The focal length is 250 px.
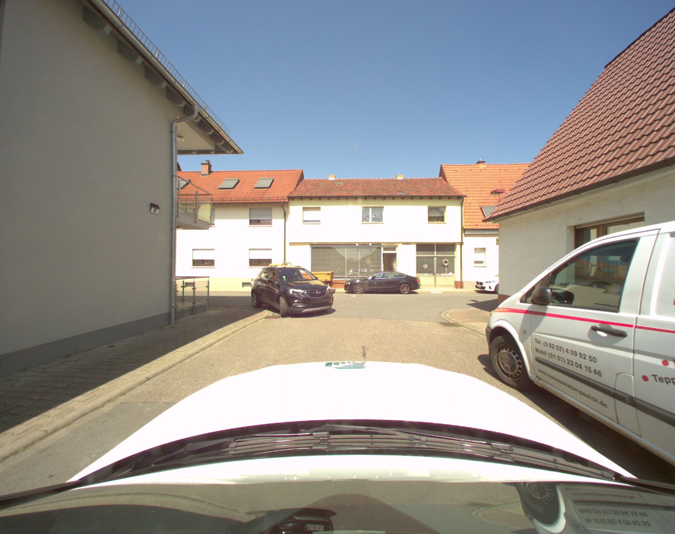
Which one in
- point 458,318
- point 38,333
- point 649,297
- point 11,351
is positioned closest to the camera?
point 649,297

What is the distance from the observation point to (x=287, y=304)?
803 cm

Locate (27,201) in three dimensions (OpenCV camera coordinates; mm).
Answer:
(-4693, -944, 3768)

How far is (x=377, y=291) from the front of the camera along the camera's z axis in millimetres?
16720

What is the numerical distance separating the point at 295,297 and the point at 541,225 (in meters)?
7.11

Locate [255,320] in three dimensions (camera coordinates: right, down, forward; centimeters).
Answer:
(-259, 161, 756)

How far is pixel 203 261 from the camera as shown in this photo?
62.0ft

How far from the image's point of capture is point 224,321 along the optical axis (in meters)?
7.23

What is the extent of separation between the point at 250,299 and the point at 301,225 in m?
7.57

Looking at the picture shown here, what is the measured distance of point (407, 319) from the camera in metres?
7.55

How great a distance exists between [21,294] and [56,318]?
0.62 metres

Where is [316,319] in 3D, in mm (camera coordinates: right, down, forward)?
(-765, 1598, 7599)

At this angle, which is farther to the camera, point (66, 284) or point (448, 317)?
point (448, 317)

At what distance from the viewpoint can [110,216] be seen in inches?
199

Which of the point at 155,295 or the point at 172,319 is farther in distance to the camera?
the point at 172,319

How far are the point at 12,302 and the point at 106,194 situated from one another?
2.35 meters

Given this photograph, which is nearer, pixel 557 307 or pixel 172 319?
pixel 557 307

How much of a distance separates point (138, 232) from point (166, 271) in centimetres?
127

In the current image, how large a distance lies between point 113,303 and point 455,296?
13.7 m

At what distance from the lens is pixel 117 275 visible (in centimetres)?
522

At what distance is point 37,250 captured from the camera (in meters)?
3.90

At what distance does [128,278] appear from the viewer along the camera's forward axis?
5.47 meters

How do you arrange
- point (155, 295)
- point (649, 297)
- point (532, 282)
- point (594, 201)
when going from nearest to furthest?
point (649, 297), point (532, 282), point (594, 201), point (155, 295)
